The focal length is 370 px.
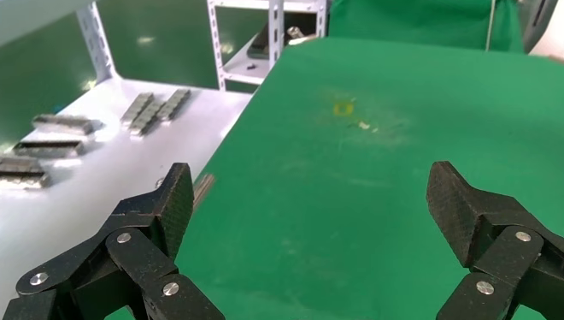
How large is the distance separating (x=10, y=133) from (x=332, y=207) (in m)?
2.342

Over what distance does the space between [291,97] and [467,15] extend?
913 mm

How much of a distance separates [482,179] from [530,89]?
0.978 feet

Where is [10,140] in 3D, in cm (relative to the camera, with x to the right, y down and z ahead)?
(-152.7, -10.8, 207.5)

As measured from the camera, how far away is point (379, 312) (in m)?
0.357

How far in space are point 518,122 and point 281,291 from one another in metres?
0.475

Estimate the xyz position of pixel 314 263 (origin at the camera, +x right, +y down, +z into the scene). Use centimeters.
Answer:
(3.4, 11.0, 39.9)

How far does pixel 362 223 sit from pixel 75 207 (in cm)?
47.7

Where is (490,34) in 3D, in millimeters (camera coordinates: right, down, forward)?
(701, -422, 1231)

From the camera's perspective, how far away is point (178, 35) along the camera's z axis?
298.7 cm

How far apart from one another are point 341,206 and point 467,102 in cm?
34.3

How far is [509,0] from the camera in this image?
45.38 inches

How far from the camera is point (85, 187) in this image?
0.660 metres

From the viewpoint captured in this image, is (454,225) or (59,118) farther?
(59,118)

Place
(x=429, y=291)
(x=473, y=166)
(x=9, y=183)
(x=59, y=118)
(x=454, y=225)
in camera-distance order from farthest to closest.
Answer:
(x=59, y=118)
(x=9, y=183)
(x=473, y=166)
(x=429, y=291)
(x=454, y=225)

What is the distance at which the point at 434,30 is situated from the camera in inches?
50.89

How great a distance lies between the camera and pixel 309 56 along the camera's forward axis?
0.785 metres

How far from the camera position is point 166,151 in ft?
2.432

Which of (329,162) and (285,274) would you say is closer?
(285,274)

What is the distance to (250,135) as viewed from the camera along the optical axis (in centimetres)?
57.2

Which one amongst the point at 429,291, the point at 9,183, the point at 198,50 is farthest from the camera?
the point at 198,50

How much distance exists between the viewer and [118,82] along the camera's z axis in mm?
960

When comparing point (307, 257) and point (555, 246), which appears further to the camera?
point (307, 257)
